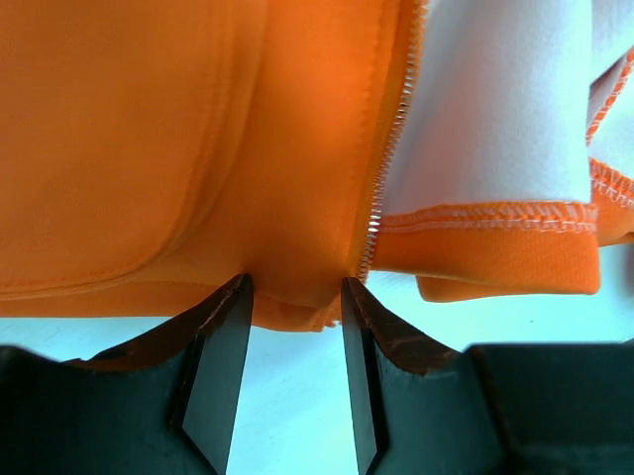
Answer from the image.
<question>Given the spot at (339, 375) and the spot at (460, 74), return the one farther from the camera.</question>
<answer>spot at (339, 375)</answer>
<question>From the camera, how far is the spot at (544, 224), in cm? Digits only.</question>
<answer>8.5</answer>
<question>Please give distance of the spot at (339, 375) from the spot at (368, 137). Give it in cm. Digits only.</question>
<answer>13.6</answer>
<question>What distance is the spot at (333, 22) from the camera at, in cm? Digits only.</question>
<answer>10.4</answer>
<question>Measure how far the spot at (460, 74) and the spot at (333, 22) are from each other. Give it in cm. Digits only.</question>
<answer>3.6</answer>
